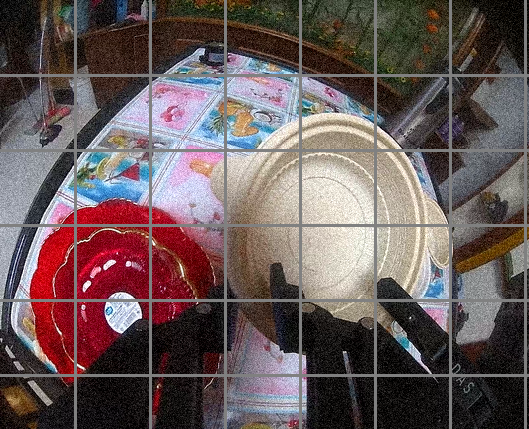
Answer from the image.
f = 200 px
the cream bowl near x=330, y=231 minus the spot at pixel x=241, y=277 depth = 0.051 meters
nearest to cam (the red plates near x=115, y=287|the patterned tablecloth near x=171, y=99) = the red plates
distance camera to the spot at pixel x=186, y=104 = 0.306 meters
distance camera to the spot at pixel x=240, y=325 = 0.186 meters
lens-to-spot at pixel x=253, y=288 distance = 0.097 meters
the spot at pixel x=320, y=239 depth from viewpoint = 0.142 meters
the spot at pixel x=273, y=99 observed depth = 0.368 meters
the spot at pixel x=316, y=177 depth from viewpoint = 0.135 meters
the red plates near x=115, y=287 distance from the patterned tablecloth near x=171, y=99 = 0.319 meters
